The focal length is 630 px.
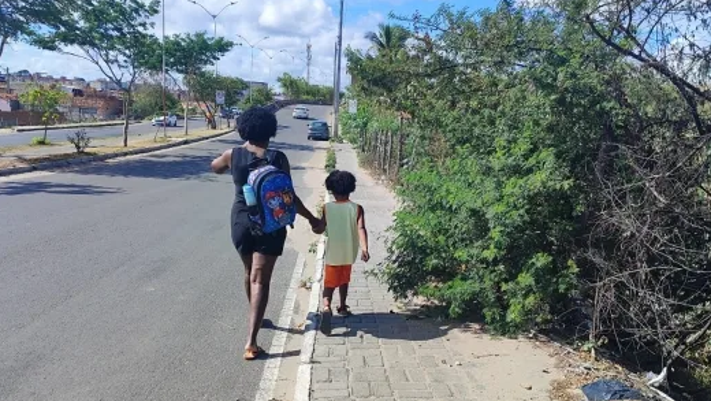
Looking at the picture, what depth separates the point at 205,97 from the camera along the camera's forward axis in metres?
48.3

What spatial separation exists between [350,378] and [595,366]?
5.74 feet

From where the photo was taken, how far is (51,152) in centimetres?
2365

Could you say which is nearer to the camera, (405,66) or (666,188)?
(666,188)

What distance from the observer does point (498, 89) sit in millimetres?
6149

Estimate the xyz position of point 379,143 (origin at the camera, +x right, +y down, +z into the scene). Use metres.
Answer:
(0.78, -1.86, 20.43)

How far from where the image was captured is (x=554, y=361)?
4.48m

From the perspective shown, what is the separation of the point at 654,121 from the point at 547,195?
911 millimetres

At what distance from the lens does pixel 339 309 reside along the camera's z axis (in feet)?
18.5

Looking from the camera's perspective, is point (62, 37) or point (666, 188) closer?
point (666, 188)

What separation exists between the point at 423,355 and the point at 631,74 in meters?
2.56

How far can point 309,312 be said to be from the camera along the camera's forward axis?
5.77m

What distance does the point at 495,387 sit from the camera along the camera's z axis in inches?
160

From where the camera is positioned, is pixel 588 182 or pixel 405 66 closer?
pixel 588 182

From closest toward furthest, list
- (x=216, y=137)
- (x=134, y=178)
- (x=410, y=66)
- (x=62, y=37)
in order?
(x=410, y=66) < (x=134, y=178) < (x=62, y=37) < (x=216, y=137)

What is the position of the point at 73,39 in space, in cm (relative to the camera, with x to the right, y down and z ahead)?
(-1081, -617, 2447)

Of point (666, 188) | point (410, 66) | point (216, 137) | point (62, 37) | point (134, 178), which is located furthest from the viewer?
point (216, 137)

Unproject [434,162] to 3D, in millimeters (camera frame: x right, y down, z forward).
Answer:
(905, -439, 7226)

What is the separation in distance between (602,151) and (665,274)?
0.98m

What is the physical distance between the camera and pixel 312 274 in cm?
789

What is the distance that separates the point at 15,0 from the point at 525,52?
1944 cm

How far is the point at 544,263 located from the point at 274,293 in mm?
3258

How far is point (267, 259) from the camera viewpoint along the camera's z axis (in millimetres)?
4679
